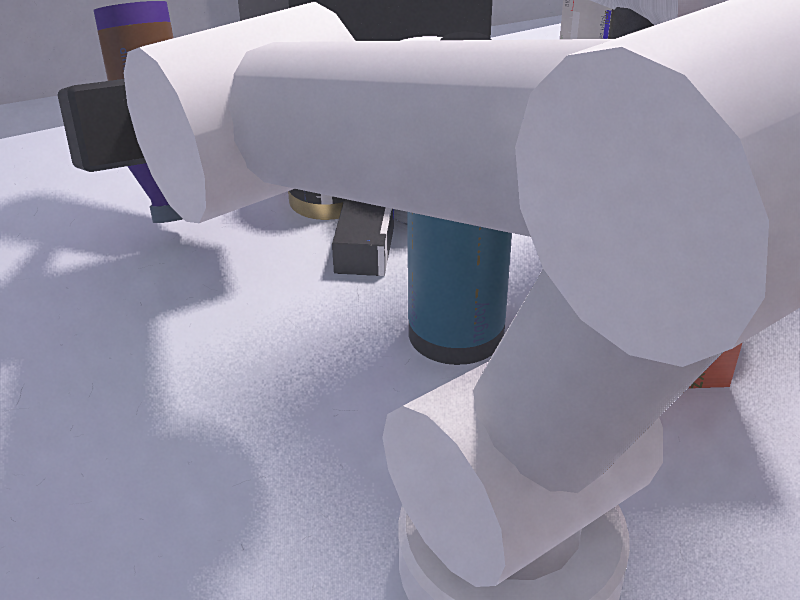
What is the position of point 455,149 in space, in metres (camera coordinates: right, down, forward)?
(0.019, -0.052, 0.321)

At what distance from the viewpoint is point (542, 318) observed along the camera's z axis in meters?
0.33

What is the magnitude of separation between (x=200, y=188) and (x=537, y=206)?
8.47 inches

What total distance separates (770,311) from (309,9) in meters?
0.32

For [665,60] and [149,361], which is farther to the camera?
[149,361]

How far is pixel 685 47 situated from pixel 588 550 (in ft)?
0.99

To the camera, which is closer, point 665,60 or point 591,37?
point 665,60

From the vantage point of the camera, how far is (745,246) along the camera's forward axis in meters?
0.22

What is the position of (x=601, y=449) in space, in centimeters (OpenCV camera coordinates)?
(7.9, 5.9, 36.6)

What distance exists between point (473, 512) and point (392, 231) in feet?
1.24

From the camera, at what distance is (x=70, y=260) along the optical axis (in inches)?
28.69

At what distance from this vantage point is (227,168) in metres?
0.44

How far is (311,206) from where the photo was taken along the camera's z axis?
765mm

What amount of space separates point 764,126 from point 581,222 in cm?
6.5

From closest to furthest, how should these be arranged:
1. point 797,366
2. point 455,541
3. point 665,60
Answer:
point 665,60
point 455,541
point 797,366

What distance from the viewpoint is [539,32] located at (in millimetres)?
1077

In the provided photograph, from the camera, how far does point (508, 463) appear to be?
0.39m

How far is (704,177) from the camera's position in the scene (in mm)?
226

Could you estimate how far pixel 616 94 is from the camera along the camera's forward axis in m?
0.24

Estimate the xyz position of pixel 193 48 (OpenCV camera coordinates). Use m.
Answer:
(-0.098, -0.120, 0.443)

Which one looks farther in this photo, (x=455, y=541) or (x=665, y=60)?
(x=455, y=541)

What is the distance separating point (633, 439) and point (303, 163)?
180mm

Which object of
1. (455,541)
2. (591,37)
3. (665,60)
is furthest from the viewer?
(591,37)
